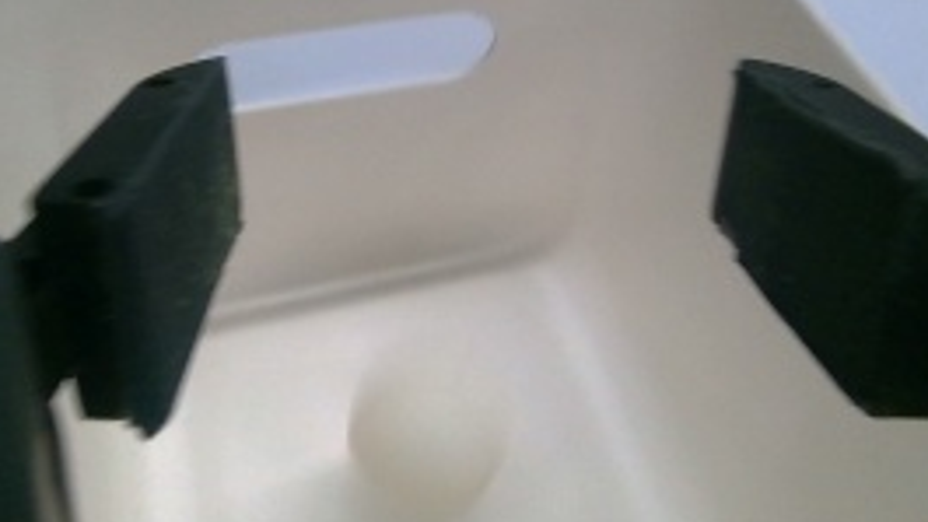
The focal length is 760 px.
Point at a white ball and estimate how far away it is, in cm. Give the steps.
Location: (428, 425)
Edge pixels: (414, 517), (442, 351)
Size in pixels = sqrt((442 - 414)^2 + (517 - 351)^2) = 168 px
Real size: about 5.3 cm
Depth = focal length * real size / size in pixels = 760 * 5.3 / 168 = 24.0 cm
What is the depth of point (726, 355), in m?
0.208
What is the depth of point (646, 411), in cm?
24.3
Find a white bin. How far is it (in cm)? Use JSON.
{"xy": [478, 225], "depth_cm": 26.7}
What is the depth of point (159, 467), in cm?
23.4
